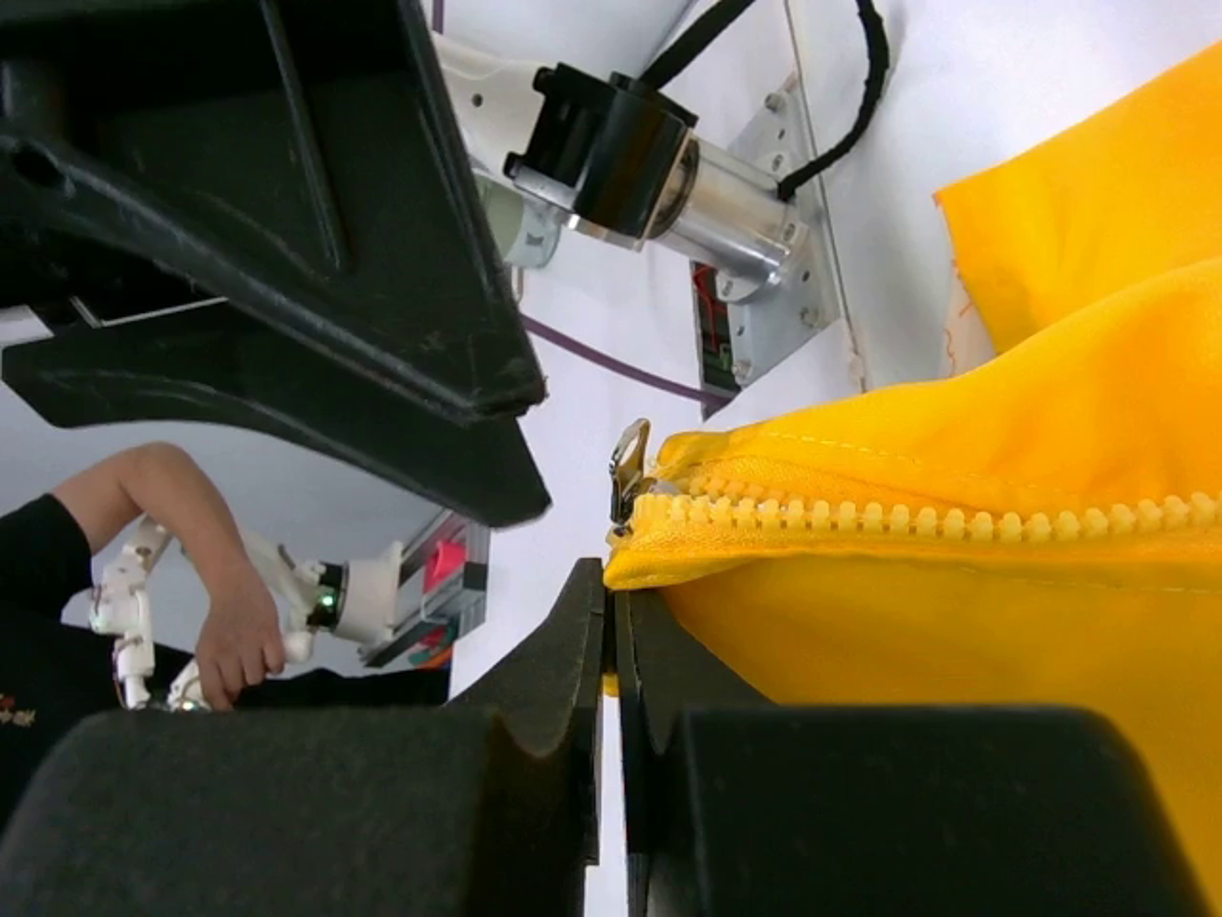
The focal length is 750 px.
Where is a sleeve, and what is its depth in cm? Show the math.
Pixel: (44, 545)
Edges: (45, 495), (45, 616)
Size in pixels = 616 - 495 = 121 px
Physical size: about 13.6 cm
Distance from the camera = focal length * physical size / size in pixels = 750 * 13.6 / 121 = 84.3 cm
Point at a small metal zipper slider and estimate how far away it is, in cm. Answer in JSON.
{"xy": [631, 482], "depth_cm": 13.8}
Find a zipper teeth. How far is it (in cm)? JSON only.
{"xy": [718, 501], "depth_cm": 12.6}
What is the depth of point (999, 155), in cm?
34.5
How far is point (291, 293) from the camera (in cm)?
11.0
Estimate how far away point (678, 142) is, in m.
0.398
